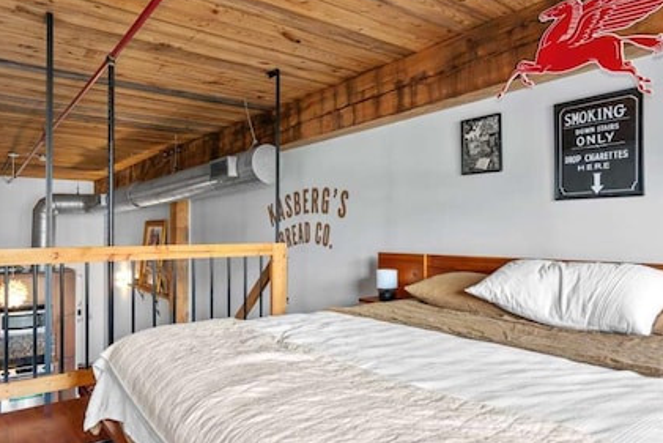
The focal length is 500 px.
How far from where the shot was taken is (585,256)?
8.09ft

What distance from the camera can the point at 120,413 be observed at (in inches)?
73.8

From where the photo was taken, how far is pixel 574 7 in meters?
2.33

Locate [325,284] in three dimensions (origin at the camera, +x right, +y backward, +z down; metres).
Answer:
(-0.05, -4.10, 0.52)

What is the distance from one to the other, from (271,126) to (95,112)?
1554mm

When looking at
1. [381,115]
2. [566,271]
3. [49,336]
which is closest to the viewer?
[566,271]

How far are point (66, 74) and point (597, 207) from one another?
3359mm

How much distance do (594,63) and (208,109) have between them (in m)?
3.15

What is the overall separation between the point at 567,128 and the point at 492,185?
1.73 ft

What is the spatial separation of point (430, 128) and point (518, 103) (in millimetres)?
649

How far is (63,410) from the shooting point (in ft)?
8.86

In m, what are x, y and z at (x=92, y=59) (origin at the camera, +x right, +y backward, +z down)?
(-1.50, -3.09, -1.02)

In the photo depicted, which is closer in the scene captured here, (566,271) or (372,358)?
(372,358)

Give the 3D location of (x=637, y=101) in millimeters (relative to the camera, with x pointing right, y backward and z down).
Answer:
(1408, -2259, -553)

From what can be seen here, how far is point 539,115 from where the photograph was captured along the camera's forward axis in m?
2.64

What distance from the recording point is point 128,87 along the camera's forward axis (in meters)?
3.71

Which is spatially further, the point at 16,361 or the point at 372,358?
the point at 16,361

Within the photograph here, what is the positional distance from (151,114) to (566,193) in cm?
360

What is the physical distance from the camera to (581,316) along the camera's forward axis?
195 centimetres

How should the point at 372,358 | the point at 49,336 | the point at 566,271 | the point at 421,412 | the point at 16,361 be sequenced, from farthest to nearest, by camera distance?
the point at 16,361
the point at 49,336
the point at 566,271
the point at 372,358
the point at 421,412

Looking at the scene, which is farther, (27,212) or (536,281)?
(27,212)

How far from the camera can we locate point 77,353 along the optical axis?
25.6 feet

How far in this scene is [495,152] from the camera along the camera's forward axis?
9.40 feet
